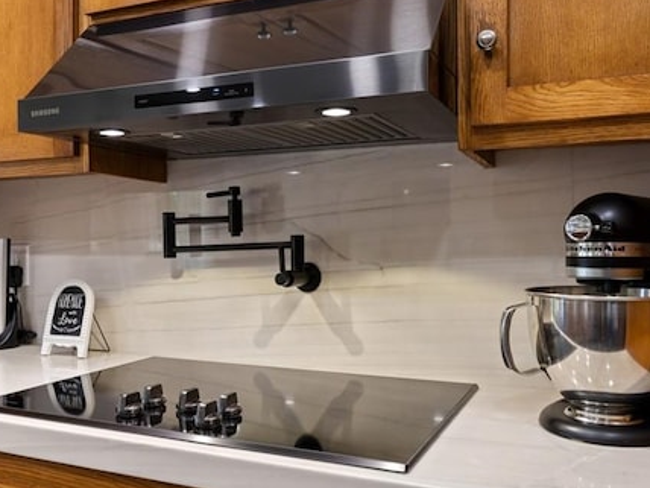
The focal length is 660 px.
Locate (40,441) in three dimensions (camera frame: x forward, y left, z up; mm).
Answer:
(987, 439, -305)

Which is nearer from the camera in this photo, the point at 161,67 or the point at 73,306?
the point at 161,67

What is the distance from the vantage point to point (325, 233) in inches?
58.3

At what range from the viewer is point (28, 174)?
4.72 ft

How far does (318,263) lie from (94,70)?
2.02ft

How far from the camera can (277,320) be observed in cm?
152

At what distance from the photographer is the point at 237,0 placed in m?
1.23

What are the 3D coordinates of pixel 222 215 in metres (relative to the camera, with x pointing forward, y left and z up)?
(1.57, 0.25, 0.07)

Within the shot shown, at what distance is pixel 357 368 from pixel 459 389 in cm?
26

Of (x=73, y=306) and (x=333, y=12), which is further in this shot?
(x=73, y=306)

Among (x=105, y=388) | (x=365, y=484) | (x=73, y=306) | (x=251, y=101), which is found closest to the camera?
(x=365, y=484)

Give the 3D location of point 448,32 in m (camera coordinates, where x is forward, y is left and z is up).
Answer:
(1.10, -0.20, 0.34)

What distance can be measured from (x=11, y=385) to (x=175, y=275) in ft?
1.56

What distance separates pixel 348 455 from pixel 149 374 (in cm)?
68

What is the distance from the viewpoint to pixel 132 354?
5.38 feet

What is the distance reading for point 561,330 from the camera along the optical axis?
949 millimetres

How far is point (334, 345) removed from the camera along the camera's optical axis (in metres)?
1.47

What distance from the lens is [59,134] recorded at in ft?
4.18

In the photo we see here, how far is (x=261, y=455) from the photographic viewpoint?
0.87 metres

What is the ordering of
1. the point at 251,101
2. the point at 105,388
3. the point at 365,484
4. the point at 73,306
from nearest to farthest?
the point at 365,484 < the point at 251,101 < the point at 105,388 < the point at 73,306

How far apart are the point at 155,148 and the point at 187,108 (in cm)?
42

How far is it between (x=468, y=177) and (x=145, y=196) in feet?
2.61

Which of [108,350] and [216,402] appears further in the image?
[108,350]
